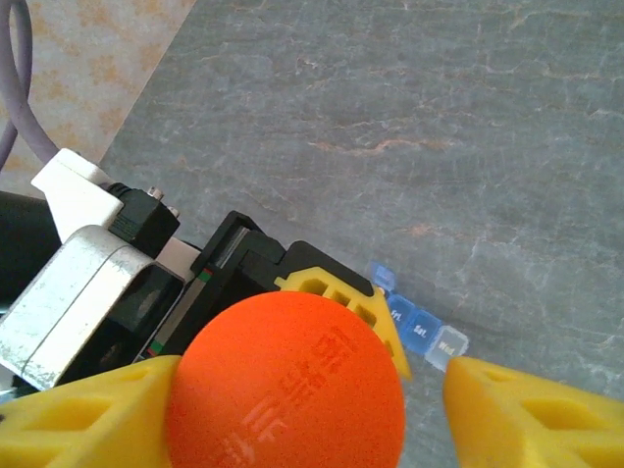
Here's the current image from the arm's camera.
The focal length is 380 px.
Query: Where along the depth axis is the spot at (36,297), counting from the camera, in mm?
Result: 101 mm
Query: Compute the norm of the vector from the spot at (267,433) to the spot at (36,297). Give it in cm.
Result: 7.3 cm
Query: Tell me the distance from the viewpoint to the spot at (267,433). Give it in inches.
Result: 2.9 in
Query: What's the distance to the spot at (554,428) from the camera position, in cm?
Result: 7.1 cm
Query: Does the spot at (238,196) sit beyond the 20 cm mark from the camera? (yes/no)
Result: yes
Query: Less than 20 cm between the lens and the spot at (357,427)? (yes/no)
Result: yes
